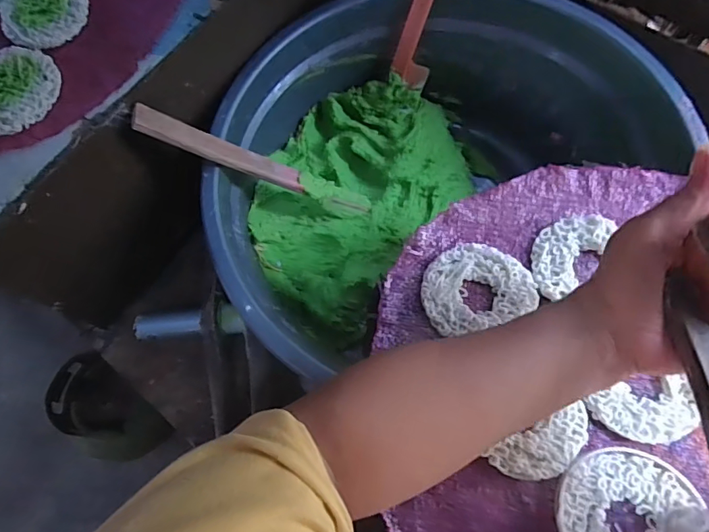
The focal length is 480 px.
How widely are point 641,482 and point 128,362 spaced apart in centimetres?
48.6

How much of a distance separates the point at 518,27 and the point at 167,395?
0.521 m

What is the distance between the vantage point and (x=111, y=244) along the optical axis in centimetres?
46.0

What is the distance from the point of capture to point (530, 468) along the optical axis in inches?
13.17

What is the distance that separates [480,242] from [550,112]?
23.8cm

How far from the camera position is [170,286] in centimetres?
54.3

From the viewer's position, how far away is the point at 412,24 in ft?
1.628

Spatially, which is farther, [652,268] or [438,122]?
[438,122]

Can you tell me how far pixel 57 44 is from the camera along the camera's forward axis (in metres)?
0.363

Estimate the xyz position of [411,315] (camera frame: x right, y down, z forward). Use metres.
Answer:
(0.041, 0.037, 0.369)

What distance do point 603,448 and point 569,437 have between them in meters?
0.023

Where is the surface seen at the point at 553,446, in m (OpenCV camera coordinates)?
(0.130, 0.119, 0.338)

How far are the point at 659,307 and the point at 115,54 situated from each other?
411 millimetres

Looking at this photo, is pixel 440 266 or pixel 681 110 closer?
pixel 440 266

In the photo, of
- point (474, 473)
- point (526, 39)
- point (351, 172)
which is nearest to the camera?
point (474, 473)

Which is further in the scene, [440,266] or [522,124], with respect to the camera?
[522,124]

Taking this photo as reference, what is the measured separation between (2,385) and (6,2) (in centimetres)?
111.9

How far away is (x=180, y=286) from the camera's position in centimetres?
54.3

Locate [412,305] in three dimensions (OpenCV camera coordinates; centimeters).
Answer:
(4.2, 3.0, 37.1)

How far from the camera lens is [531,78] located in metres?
0.526

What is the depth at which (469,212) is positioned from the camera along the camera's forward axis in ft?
1.285

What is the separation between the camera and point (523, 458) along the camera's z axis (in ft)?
1.103

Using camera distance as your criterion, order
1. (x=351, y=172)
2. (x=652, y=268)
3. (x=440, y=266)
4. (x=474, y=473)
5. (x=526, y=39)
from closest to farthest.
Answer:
(x=652, y=268), (x=474, y=473), (x=440, y=266), (x=526, y=39), (x=351, y=172)
